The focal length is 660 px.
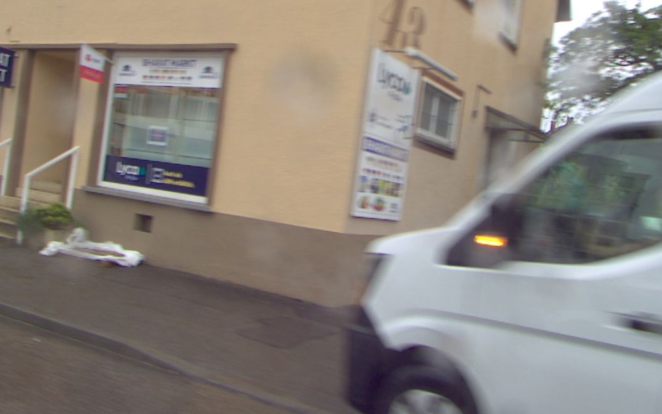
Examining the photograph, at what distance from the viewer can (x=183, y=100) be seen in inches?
428

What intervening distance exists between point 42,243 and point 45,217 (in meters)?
0.41

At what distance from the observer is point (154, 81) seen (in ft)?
35.5

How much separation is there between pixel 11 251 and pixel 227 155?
3.84m

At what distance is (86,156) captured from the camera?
11.4 m

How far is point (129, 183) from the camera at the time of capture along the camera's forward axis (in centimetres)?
1096

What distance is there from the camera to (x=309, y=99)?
9072mm

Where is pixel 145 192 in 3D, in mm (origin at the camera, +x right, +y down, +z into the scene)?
(-3026, -227, 10711)

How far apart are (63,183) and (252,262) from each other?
4331 millimetres

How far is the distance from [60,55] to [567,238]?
37.1 feet

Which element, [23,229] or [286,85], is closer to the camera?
[286,85]

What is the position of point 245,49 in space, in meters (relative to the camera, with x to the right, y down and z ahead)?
(-1.27, -2.24, 9.72)

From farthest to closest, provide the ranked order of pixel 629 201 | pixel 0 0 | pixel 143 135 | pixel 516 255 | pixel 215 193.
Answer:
pixel 0 0, pixel 143 135, pixel 215 193, pixel 516 255, pixel 629 201

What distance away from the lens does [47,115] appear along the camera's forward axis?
12758mm

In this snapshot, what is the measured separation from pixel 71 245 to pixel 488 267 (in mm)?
8763

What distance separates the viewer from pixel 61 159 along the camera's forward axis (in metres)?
11.2

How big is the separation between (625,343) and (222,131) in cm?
762

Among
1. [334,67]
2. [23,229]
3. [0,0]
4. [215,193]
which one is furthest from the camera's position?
[0,0]

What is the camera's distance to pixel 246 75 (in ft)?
31.7

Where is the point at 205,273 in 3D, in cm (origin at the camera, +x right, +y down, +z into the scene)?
(-190, 95, 988)

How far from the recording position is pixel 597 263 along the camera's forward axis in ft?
10.5

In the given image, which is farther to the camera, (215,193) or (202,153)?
(202,153)

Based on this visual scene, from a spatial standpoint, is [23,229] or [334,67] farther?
[23,229]
